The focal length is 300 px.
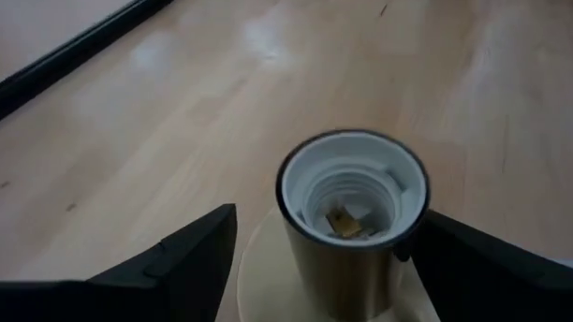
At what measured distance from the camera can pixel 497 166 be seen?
167mm

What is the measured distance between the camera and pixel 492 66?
0.225 m

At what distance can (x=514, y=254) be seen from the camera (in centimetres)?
6.8

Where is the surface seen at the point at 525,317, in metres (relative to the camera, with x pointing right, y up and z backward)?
(0.047, -0.031, -0.058)

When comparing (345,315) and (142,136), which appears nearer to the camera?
(345,315)

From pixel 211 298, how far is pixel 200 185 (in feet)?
0.375

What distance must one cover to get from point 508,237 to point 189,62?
0.287 meters

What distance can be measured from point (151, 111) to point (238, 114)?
0.078 meters

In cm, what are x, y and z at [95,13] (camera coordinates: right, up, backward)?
(-26.4, 20.3, -42.1)

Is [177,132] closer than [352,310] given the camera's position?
No

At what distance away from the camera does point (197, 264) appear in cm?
7.4

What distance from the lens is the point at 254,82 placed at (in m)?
0.257

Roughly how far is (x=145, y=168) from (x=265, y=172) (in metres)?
0.085

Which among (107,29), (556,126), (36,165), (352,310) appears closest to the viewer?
(352,310)

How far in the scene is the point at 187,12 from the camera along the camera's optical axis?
15.12 inches

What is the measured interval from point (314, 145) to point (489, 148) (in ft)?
0.448

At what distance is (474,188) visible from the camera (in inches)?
6.30

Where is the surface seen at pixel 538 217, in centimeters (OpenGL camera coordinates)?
(12.4, -2.8, -14.4)

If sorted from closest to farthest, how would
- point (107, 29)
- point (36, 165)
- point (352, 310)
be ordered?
point (352, 310)
point (36, 165)
point (107, 29)

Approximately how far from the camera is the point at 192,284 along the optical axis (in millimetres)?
71

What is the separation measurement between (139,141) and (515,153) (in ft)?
0.815

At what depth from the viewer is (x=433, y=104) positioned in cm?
20.7

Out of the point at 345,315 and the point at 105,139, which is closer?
the point at 345,315
